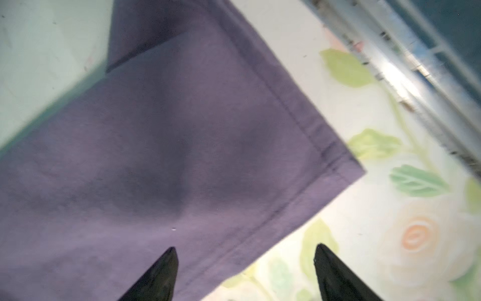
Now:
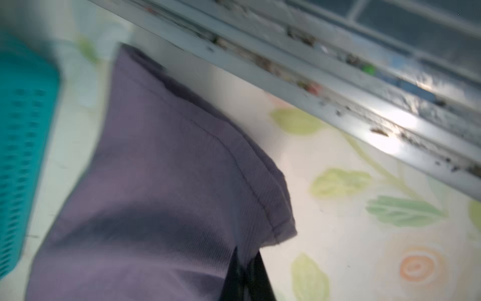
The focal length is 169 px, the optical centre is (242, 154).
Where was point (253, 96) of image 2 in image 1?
[308, 26]
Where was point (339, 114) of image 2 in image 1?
[378, 78]
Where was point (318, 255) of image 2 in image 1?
[334, 222]
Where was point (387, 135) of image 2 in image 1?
[413, 112]
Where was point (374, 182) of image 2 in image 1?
[403, 150]
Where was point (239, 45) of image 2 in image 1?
out of view
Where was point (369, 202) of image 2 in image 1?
[394, 170]
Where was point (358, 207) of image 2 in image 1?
[383, 174]
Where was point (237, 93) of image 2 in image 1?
[290, 16]
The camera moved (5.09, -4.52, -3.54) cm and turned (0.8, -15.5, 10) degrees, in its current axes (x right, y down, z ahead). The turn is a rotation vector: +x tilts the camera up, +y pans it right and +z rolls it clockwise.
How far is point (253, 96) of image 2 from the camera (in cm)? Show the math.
Match in image 1: (308, 26)
Lens distortion: small, but non-square pixels can throw off triangulation
Depth by eye ≈ 13.8 cm
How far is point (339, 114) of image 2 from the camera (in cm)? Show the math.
Match in image 1: (378, 78)
Lens distortion: small
Without the rotation = (378, 78) rotated by (-0.8, 15.5, -10) degrees = (452, 24)
Parallax in x = 452 - 339 = 113 px
Pixels from centre = 452 - 242 = 210 px
Depth = (focal length · move right - pixels from centre · move ahead) / parallax = (169 · 5.09 - 210 · (-3.54)) / 113 = (860.21 - (-743.4)) / 113 = 1603.61 / 113 = 14.2 cm
